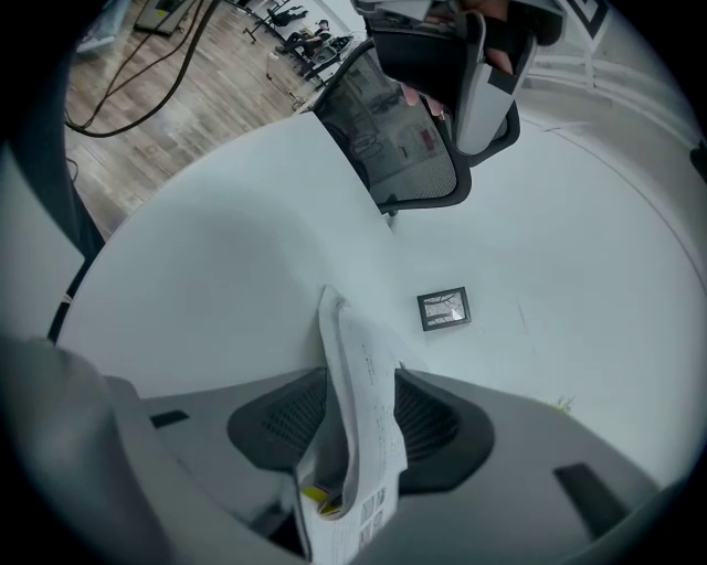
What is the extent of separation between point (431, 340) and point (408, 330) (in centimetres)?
20.9

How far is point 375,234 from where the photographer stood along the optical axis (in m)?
0.31

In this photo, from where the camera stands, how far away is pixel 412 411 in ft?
0.26

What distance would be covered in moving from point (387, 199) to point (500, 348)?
592mm

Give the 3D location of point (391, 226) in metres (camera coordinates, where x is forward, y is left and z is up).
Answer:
(0.887, -0.195, 0.325)

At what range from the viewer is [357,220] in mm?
257

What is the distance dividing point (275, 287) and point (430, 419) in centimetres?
12.0

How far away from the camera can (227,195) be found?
3.34 inches

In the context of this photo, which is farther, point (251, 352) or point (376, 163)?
point (376, 163)

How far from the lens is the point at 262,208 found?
11.0 cm

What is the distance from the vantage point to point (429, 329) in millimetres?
486

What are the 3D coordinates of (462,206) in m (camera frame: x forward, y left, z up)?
(0.692, -0.516, 0.383)

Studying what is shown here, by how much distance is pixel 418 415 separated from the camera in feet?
0.24

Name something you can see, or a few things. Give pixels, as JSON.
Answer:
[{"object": "page", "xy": [350, 341]}]

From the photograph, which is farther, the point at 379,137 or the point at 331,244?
the point at 379,137

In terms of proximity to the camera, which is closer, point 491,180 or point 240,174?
point 240,174

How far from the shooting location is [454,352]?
17.44 inches

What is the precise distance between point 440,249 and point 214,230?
0.72 m
